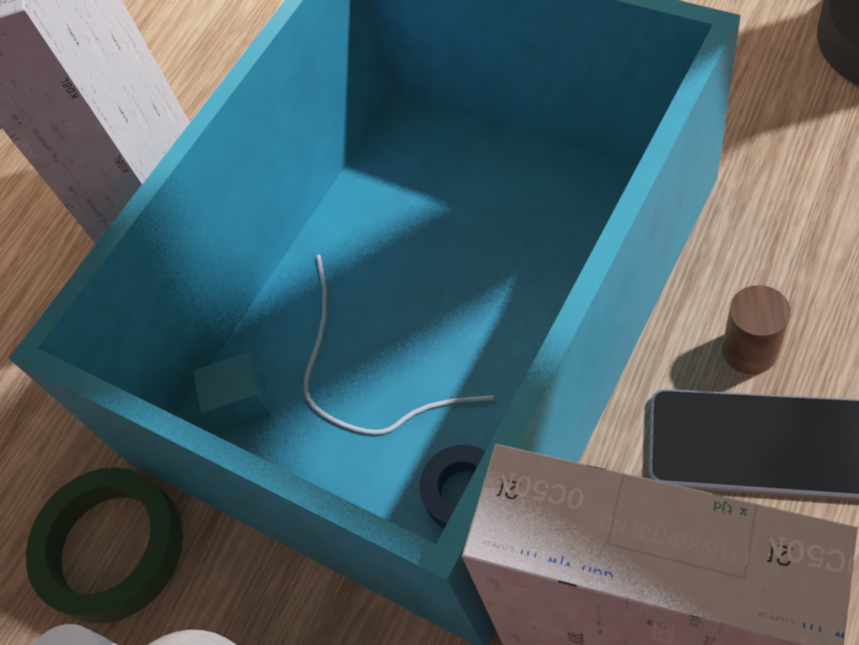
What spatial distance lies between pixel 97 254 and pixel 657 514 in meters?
0.38

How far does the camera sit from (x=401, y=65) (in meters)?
0.83

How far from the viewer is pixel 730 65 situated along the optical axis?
0.66 meters

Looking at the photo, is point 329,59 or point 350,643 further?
point 329,59

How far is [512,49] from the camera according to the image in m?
0.75

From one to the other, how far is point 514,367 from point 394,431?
98 millimetres

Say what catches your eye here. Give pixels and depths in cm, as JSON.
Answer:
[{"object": "cylinder", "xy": [755, 329], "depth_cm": 64.6}]

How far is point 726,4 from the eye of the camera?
863 millimetres

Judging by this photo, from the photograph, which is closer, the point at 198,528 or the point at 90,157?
the point at 90,157

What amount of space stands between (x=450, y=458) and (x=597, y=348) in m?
0.14

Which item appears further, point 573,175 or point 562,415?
point 573,175

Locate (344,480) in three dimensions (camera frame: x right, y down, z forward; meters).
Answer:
(-0.060, 0.111, 0.699)

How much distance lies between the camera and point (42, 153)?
62.4 centimetres

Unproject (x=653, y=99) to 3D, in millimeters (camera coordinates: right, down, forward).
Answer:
(162, -161, 715)

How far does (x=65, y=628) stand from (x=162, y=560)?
313mm

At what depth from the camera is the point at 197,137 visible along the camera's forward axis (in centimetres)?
65.5

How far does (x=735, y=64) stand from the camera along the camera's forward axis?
0.83 meters

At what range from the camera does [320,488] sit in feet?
1.70
